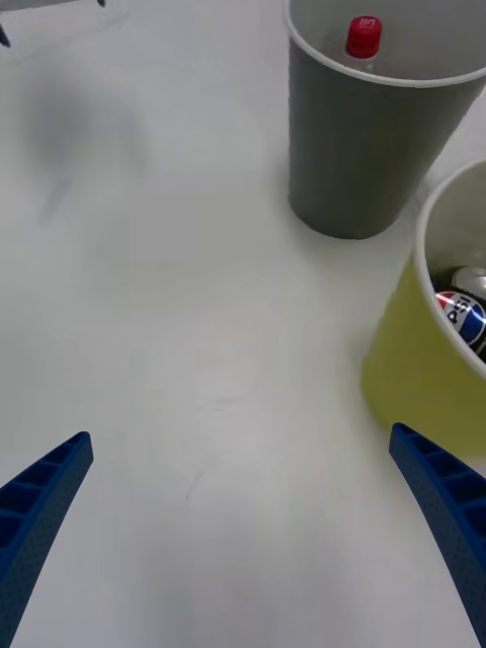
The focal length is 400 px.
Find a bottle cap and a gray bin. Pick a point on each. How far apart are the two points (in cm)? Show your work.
Bottle cap: at (365, 36), depth ≈ 36.8 cm
Gray bin: at (365, 142), depth ≈ 37.1 cm
Difference in the image plane ≈ 9.8 cm
Depth difference = 37.1 − 36.8 = 0.3 cm
Total distance = √(difference in the image plane² + depth difference²) = √(9.8² + 0.3²) = 9.8 cm
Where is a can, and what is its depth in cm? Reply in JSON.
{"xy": [463, 315], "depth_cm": 32.7}
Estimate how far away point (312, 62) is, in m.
0.33
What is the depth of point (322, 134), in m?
0.39
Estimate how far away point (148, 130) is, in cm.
60.8
